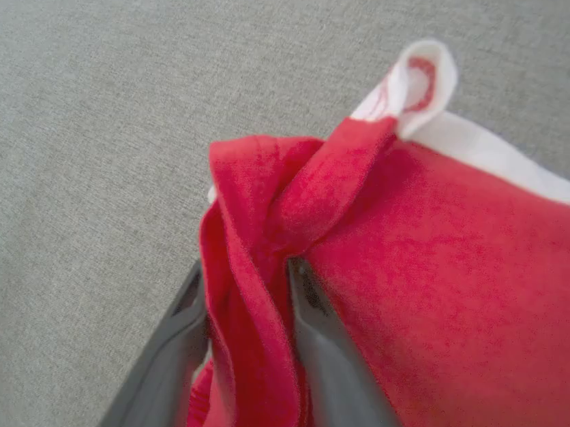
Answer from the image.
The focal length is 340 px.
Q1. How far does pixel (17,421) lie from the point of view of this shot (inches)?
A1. 5.2 in

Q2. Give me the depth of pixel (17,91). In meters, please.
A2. 0.221 m

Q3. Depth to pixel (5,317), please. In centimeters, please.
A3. 15.5 cm

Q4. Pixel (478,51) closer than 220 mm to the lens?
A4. Yes

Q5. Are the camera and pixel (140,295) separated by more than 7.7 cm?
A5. Yes

